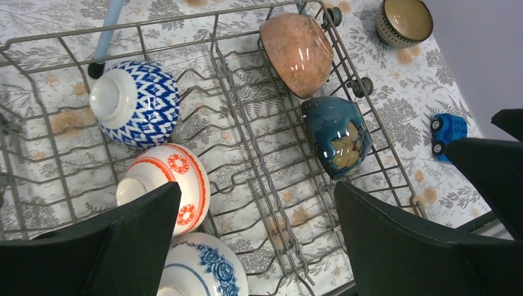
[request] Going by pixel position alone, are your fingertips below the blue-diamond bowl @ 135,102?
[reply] Yes.
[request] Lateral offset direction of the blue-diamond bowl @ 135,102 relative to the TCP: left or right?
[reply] Left.
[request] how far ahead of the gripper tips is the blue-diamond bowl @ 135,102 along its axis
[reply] Approx. 14.6 cm.
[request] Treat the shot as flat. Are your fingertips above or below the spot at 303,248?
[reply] Above.
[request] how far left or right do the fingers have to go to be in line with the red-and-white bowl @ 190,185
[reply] 7.6 cm left.
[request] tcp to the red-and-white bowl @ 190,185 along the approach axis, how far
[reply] Approx. 7.3 cm.
